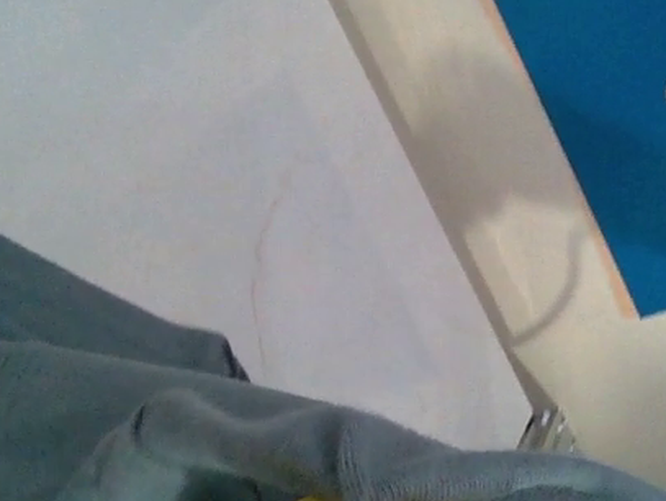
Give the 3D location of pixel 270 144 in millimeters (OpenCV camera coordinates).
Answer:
(-46, -78, 483)

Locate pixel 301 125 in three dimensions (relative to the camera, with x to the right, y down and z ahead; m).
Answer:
(-0.025, -0.100, 0.524)

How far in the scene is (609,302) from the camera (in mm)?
658

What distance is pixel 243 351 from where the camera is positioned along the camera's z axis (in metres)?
0.39

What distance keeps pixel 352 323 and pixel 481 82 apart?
1.033ft

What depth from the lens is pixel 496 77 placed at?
25.46 inches

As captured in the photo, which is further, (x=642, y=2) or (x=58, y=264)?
(x=642, y=2)

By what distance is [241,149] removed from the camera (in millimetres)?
455

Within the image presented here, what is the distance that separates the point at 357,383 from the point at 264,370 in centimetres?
9.1

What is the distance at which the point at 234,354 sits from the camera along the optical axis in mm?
383

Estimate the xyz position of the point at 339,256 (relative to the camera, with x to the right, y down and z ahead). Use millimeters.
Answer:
(5, 5, 499)

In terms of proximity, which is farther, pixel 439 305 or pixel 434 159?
pixel 434 159

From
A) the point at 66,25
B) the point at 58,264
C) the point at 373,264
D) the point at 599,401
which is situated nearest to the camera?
the point at 58,264

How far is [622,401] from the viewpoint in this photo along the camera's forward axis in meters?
0.68

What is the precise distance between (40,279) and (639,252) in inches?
21.61

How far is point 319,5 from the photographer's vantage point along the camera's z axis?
617 mm

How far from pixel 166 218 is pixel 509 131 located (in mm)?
405

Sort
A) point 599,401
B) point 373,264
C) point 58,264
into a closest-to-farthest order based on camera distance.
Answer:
point 58,264
point 373,264
point 599,401

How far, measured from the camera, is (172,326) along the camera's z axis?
0.35m

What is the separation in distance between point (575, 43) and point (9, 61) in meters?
0.48

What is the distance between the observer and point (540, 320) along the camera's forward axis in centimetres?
70.1

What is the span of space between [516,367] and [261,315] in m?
0.41

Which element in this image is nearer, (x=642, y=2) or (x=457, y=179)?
(x=642, y=2)
